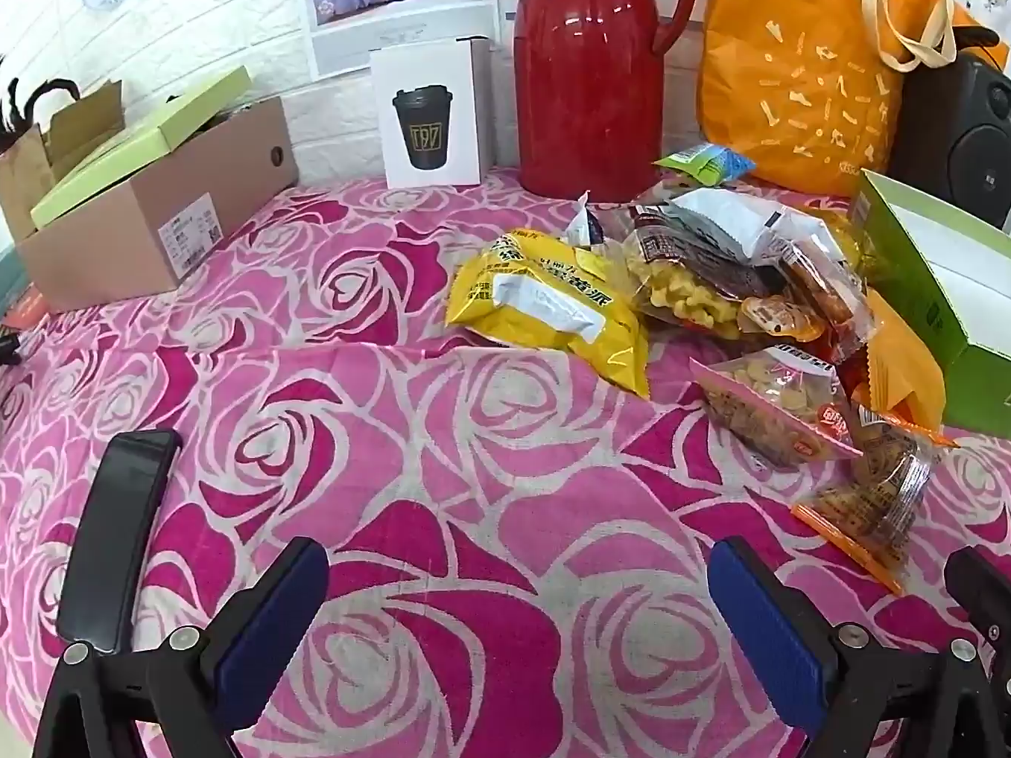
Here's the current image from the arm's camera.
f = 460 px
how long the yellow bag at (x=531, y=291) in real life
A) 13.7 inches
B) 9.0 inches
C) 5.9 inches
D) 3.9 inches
D
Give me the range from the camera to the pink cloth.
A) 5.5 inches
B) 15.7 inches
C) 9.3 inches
A
